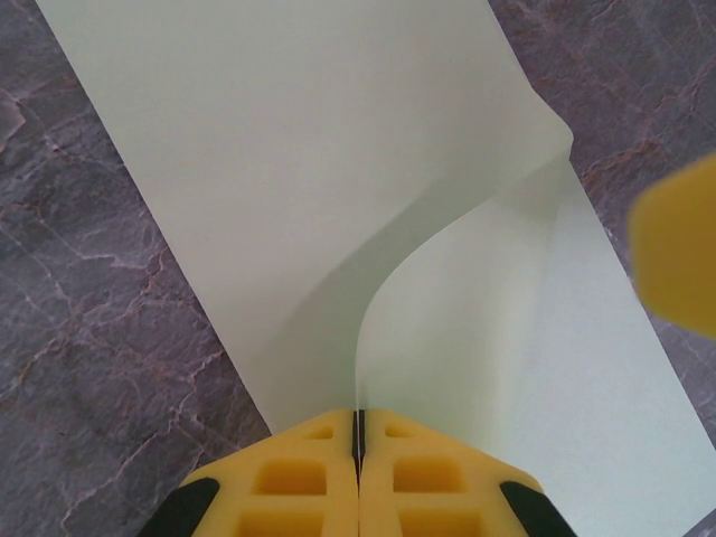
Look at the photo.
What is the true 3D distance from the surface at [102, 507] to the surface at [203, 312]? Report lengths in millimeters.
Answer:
Looks like 42 mm.
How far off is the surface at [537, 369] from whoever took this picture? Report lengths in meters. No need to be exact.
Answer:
About 0.11 m.
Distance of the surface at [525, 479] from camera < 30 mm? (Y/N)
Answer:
N.
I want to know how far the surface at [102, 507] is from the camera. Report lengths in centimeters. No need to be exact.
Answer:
9 cm, roughly.
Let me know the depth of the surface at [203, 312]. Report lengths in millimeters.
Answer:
It's 92 mm away.
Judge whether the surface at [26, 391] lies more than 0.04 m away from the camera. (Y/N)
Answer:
Y.
